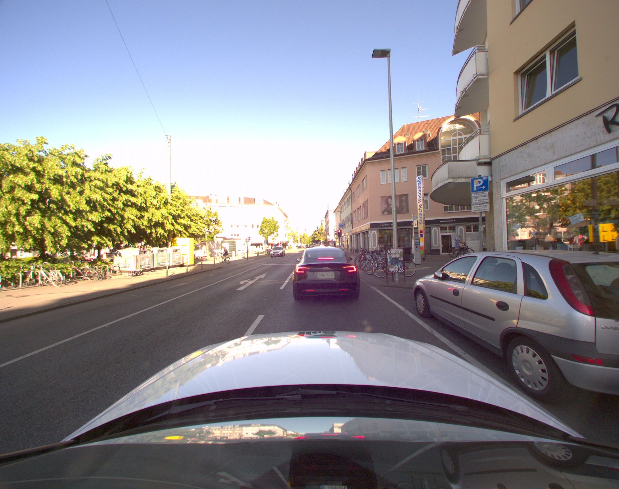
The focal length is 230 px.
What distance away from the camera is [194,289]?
29.3 ft

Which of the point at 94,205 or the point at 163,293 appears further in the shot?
the point at 94,205

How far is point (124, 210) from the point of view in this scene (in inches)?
560

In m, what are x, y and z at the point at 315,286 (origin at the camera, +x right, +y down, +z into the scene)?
(0.03, 1.09, 5.87)

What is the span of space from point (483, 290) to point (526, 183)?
26.4 ft

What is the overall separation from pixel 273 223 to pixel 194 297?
47278 mm

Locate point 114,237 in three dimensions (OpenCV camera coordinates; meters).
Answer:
(-12.22, -0.35, 14.19)

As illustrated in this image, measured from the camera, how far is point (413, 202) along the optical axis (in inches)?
1010

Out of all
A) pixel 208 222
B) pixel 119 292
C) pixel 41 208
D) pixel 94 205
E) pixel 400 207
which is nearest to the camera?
pixel 119 292

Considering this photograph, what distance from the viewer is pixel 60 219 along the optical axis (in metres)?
10.9

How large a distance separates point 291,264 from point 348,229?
28430mm

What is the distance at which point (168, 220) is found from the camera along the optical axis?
57.4 ft

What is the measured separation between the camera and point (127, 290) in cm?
959

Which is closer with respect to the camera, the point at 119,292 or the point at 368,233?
the point at 119,292

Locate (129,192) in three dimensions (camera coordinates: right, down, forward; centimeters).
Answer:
(-1189, -320, 1495)

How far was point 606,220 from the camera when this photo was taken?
5617 mm

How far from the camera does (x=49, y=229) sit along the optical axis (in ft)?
33.0

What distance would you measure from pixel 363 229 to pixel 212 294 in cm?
2533

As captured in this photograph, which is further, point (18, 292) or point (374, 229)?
point (374, 229)

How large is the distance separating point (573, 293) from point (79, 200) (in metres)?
17.2

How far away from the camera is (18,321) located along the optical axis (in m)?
5.74

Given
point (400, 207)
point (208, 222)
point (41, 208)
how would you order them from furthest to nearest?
point (208, 222), point (400, 207), point (41, 208)

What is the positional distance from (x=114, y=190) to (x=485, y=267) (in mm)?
18123
